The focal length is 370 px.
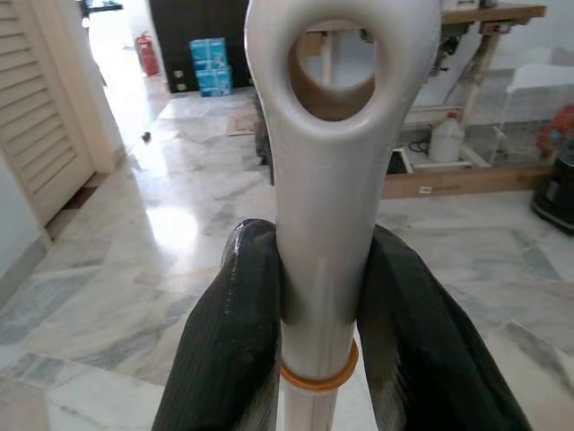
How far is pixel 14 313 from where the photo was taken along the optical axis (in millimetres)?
1113

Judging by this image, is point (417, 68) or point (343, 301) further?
point (343, 301)

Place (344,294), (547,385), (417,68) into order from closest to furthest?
1. (417,68)
2. (344,294)
3. (547,385)

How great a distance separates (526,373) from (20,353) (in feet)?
4.26

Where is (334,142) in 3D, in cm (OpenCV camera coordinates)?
(0.7, -1.2, 6.1)

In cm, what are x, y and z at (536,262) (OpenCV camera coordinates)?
(79.5, 15.7, 118.1)

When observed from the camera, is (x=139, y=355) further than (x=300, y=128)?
Yes

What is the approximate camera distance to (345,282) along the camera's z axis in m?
0.08

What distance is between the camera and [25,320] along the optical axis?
1088mm

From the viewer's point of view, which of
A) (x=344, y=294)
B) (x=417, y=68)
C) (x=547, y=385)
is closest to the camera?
(x=417, y=68)

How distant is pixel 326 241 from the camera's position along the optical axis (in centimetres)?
7.1

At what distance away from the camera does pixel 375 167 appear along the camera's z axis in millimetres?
66

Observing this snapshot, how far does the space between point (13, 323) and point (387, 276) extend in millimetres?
1347

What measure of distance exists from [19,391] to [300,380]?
111.2 cm

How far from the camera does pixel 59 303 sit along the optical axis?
1.14 m

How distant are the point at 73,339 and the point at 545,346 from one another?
1255mm

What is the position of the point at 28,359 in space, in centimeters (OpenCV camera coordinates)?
(-70.0, 38.7, 97.0)

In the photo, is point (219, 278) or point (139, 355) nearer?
point (219, 278)

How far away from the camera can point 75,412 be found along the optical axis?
848mm

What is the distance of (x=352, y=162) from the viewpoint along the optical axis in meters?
0.06

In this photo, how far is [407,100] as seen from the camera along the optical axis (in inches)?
2.47

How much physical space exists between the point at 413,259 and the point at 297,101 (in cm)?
4.0
